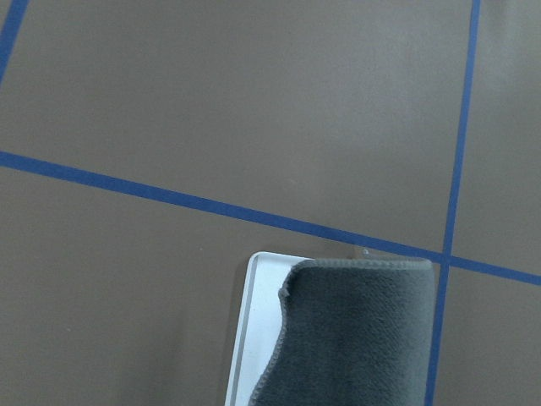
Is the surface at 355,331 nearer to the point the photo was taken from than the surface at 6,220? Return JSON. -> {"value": true}
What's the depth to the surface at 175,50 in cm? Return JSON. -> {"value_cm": 31.0}
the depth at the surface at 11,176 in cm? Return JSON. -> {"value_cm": 26.6}
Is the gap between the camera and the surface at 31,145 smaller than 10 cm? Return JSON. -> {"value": false}
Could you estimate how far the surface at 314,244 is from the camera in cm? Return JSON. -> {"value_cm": 33.4}
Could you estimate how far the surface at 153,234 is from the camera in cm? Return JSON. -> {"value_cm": 29.2}
